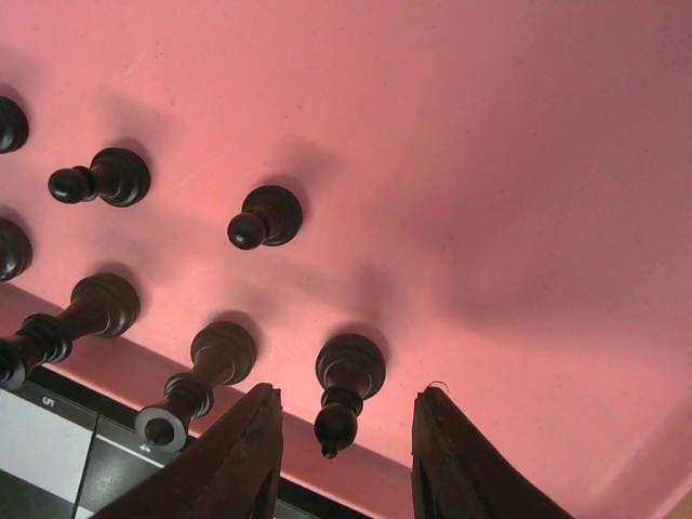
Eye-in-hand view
Q: distance between the black bishop at pixel 348,373 and the black rook at pixel 205,373? Report lengths in cm. A rough figure will do. Tell me briefly. Answer: Looks like 4 centimetres.
What's nearer the camera in this picture, the spot at 356,395 or the spot at 47,242? Tell me briefly. Answer: The spot at 356,395, by the look of it.
Has the black rook at pixel 205,373 got more than 4.7 centimetres of space between it and the camera? Answer: yes
Okay, the spot at 92,418 versus the spot at 664,251: which one's closer to the camera? Tell me briefly. Answer: The spot at 664,251.
Along the viewing direction, how far away is the spot at 18,78? Report lengths in cm. A rough figure will do. Tell me briefly. Answer: Roughly 11 centimetres from the viewpoint.
